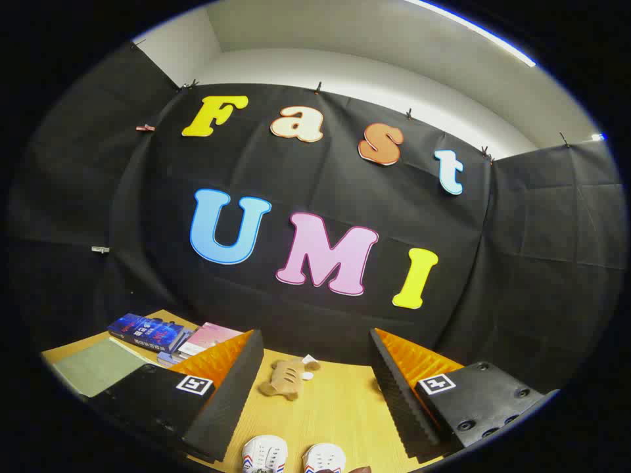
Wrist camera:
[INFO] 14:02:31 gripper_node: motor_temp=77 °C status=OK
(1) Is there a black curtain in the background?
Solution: Yes, there is.
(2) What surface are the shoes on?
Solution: They are on a light wooden tabletop.
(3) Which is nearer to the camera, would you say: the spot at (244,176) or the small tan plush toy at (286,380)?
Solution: the small tan plush toy at (286,380)
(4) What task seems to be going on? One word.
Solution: Grasping
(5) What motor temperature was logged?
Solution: 77 °C
